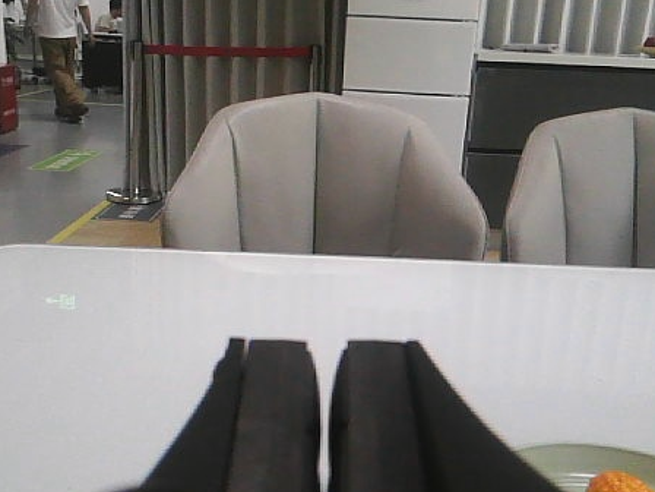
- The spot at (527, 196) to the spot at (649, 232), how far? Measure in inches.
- Straight line: 9.2 inches.
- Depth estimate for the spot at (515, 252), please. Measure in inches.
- 42.6 inches or so.
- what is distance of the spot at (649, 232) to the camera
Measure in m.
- The camera is 1.175 metres from the spot at (649, 232).
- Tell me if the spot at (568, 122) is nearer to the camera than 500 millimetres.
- nope
